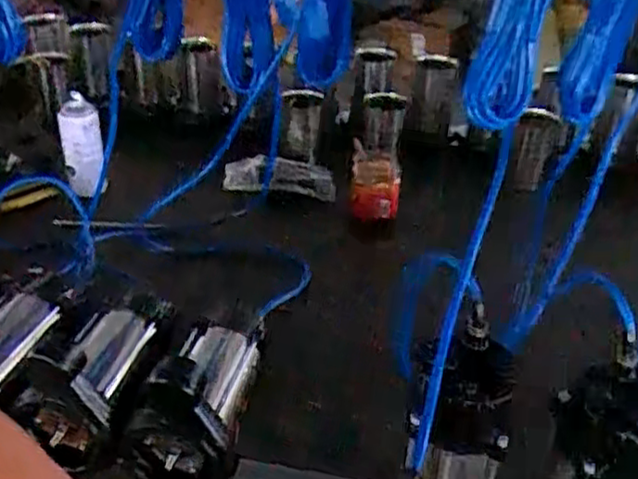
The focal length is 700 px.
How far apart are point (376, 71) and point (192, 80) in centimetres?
38.2

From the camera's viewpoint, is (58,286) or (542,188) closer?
(58,286)

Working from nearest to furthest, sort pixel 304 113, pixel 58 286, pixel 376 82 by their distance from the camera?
1. pixel 58 286
2. pixel 304 113
3. pixel 376 82

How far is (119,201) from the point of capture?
1.416 metres

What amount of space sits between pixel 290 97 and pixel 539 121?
17.40 inches

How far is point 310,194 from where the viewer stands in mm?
1260

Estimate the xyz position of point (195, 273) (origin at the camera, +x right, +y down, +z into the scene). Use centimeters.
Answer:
(-20.9, 5.7, 118.6)

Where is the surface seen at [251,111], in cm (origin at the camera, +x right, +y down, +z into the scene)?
(-12.4, -23.4, 129.4)

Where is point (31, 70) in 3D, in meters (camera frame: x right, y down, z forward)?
(-0.571, -0.335, 1.391)

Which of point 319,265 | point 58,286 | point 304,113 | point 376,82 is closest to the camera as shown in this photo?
point 58,286

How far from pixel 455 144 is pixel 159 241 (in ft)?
2.338

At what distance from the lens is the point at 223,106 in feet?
4.882

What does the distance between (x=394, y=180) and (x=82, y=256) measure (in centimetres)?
53.2

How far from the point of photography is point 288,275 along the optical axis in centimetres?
114.5

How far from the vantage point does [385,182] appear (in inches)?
47.30

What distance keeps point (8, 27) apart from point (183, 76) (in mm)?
639

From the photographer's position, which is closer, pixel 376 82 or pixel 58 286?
pixel 58 286

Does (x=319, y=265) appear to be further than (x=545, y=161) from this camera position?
No

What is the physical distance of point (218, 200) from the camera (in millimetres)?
1238

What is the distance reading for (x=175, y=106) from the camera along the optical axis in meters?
1.466

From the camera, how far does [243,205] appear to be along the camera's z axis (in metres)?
1.252

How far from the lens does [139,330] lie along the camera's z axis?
853 millimetres

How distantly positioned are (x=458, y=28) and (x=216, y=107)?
5.244 feet
